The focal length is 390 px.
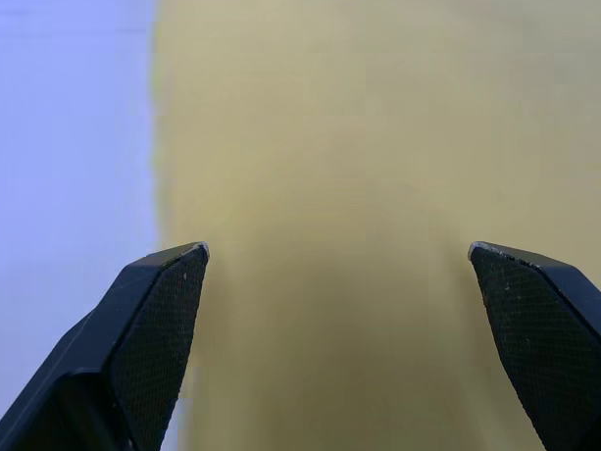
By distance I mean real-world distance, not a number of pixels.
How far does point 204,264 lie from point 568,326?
0.078 meters

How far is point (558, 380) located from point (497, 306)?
0.90 inches

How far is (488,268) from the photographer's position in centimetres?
9.3

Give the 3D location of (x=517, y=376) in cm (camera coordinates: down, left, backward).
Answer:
(3.1, -4.5, -7.9)

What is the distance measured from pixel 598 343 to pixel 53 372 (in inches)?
3.26

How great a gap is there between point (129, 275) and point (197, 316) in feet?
0.091

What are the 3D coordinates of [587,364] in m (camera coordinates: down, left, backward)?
(0.022, -0.046, -0.061)

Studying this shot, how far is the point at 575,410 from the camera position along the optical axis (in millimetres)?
63

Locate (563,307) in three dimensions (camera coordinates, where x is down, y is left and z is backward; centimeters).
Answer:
(1.4, -4.7, -6.7)

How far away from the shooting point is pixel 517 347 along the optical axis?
79 millimetres

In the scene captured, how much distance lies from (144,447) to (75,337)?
0.074 ft

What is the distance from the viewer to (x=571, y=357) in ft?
0.211

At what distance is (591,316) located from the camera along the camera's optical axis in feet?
0.207

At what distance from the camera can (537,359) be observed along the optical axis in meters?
0.072

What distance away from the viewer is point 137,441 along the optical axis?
0.063 metres

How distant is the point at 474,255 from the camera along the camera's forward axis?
102 millimetres

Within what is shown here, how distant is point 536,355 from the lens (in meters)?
0.073
